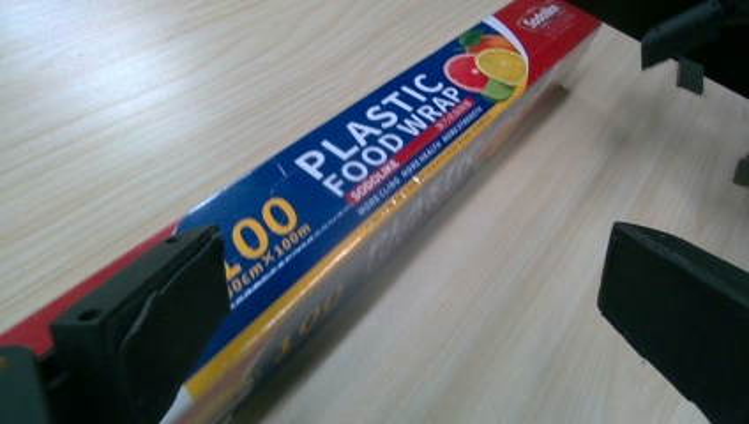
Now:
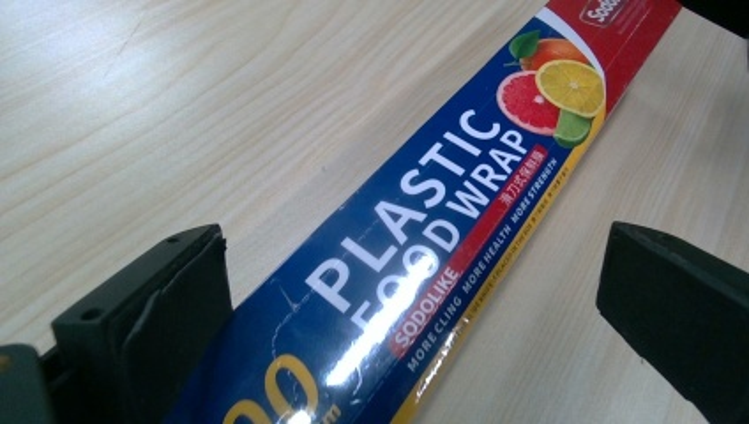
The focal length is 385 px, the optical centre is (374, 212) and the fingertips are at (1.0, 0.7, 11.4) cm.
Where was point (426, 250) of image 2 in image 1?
[379, 150]
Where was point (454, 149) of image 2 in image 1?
[407, 96]
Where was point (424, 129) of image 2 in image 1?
[388, 84]
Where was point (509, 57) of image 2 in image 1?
[458, 45]
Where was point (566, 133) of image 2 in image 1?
[491, 92]
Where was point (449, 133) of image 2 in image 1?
[405, 86]
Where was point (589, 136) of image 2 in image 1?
[511, 98]
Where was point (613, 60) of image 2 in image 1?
[537, 52]
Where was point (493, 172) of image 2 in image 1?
[433, 110]
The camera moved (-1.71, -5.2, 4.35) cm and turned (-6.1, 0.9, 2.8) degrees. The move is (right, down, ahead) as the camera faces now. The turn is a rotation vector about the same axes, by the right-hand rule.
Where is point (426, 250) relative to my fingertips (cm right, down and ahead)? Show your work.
In image 1: (379, 150)
Lens distortion: small
Without the rotation = (379, 150) rotated by (6.1, -0.9, -2.8) degrees = (369, 107)
Disparity in y = 107 − 250 = -143 px
Pixels from centre = 107 − 212 = -105 px
Depth = (focal length × move down − pixels from centre × move ahead) / disparity = (385 × (-5.2) − (-105) × 4.35) / (-143) = (-2002 − (-456.75)) / (-143) = -1545.25 / (-143) = 10.8 cm
Right of the camera = (x − centre x) × depth / focal length = (426 − 374) × 10.8 / 385 = 1.5 cm
Down from the camera = (y − centre y) × depth / focal length = (250 − 212) × 10.8 / 385 = 1.1 cm
Offset = (right, down, depth) − fingertips = (1.5, 1.1, 10.8) − (1.0, 0.7, 11.4) = (0.5, 0.4, -0.6) cm
Between the fingers? yes
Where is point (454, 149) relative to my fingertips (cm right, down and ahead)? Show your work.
In image 1: (407, 96)
Lens distortion: small
Without the rotation = (407, 96) rotated by (6.1, -0.9, -2.8) degrees = (395, 48)
Disparity in y = 48 − 149 = -101 px
Pixels from centre = 48 − 212 = -164 px
Depth = (focal length × move down − pixels from centre × move ahead) / disparity = (385 × (-5.2) − (-164) × 4.35) / (-101) = (-2002 − (-713.4)) / (-101) = -1288.6 / (-101) = 12.8 cm
Right of the camera = (x − centre x) × depth / focal length = (454 − 374) × 12.8 / 385 = 2.7 cm
Down from the camera = (y − centre y) × depth / focal length = (149 − 212) × 12.8 / 385 = -2.1 cm
Offset = (right, down, depth) − fingertips = (2.7, -2.1, 12.8) − (1.0, 0.7, 11.4) = (1.7, -2.8, 1.4) cm
Between the fingers? no
